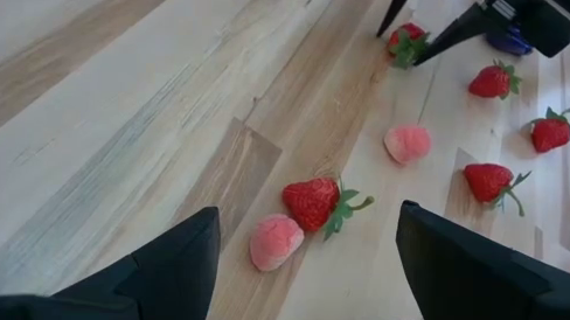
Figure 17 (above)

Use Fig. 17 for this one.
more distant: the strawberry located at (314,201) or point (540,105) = point (540,105)
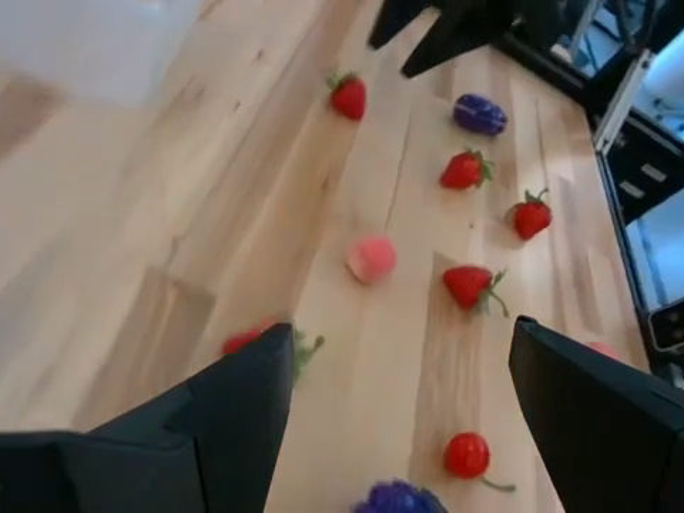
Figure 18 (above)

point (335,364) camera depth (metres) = 0.267
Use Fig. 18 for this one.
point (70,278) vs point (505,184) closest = point (70,278)
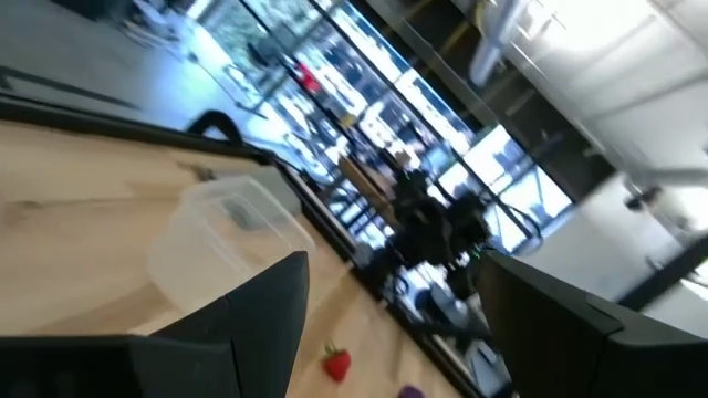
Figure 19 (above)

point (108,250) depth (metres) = 0.307
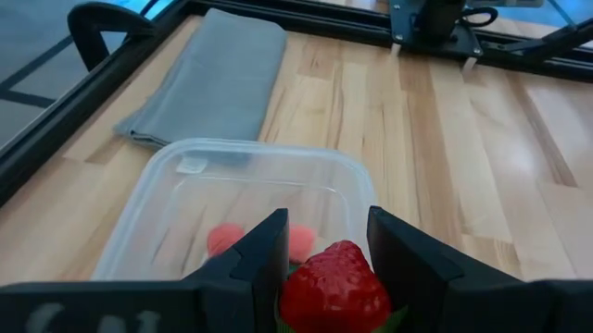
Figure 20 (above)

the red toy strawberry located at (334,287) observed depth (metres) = 0.076
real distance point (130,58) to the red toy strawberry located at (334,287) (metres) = 0.376
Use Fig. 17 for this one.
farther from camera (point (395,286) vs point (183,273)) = point (395,286)
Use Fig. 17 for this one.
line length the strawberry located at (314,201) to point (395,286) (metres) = 0.082
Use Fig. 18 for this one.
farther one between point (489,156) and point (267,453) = point (489,156)
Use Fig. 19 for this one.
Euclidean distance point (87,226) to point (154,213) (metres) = 0.084
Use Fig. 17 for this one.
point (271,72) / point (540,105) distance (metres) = 0.337
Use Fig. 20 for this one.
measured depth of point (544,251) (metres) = 0.246
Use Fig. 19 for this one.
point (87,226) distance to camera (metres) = 0.308
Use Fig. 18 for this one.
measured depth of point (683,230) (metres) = 2.367
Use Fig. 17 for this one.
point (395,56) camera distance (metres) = 0.361
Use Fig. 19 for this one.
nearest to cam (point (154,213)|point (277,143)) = point (154,213)
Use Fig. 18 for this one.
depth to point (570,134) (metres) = 0.611
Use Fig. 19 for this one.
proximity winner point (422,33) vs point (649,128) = point (649,128)
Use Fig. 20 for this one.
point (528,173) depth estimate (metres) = 0.302
